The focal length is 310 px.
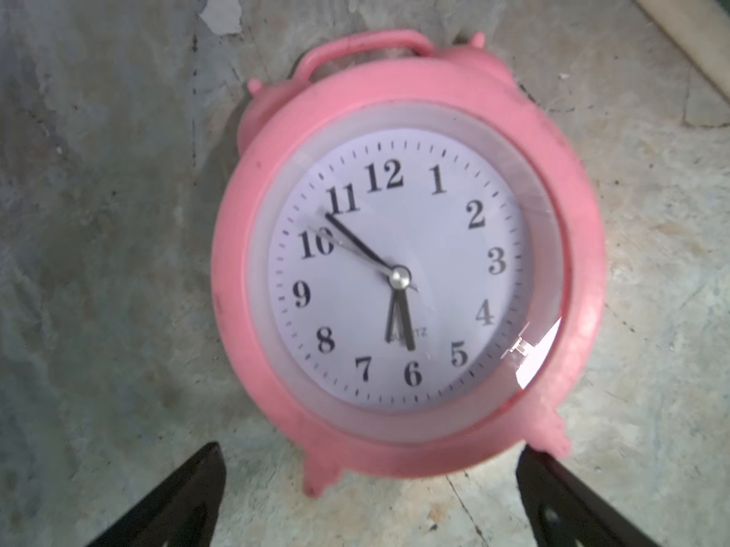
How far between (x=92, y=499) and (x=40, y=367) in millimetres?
59

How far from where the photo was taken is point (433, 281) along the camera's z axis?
9.0cm

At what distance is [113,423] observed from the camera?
13.0 cm

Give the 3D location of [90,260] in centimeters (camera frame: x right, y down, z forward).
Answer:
(-10.9, -0.5, 12.4)

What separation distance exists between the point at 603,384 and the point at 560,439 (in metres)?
0.052

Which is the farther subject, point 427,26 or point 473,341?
point 427,26

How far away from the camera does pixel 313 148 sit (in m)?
0.085

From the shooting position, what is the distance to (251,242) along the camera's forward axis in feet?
0.279

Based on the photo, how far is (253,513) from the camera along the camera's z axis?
0.438 feet

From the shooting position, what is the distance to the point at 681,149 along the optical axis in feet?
0.369

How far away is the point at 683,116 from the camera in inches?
4.38

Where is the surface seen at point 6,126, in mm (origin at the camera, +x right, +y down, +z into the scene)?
(-136, -52, 120)

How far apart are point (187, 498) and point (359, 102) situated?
10.3cm

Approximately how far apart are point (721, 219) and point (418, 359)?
0.425ft

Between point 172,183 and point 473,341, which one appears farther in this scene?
point 172,183

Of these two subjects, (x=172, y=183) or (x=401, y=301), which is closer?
(x=401, y=301)

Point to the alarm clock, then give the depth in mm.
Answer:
(407, 265), 90 mm

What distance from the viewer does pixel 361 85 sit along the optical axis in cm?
8.2
